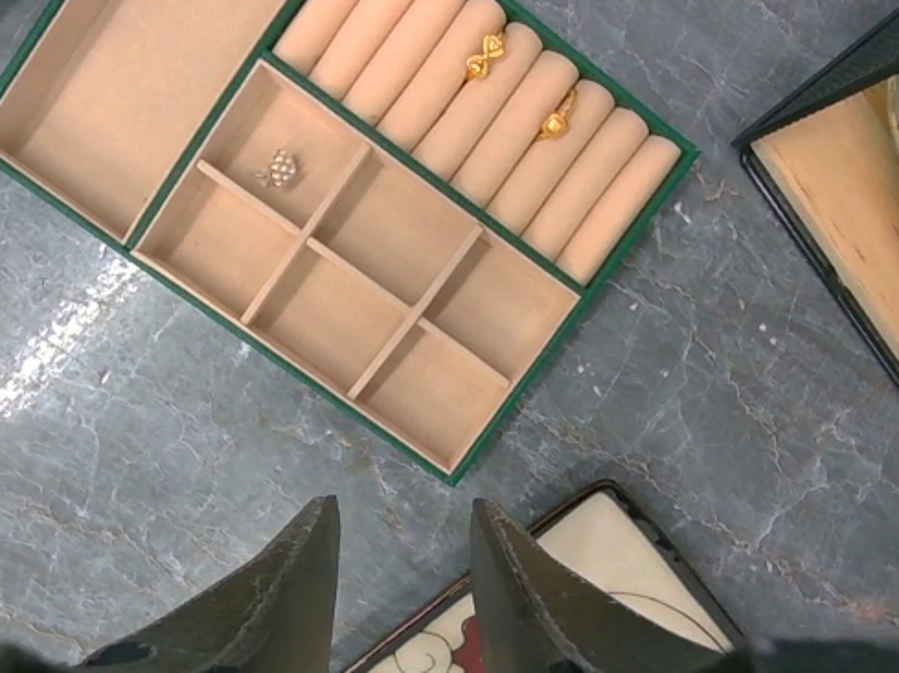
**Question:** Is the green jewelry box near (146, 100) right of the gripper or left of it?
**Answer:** Left for the green jewelry box near (146, 100).

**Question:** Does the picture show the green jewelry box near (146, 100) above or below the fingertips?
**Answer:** The green jewelry box near (146, 100) appears above the fingertips in the picture.

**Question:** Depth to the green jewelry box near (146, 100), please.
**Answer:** Roughly 26.7 cm from the viewpoint.

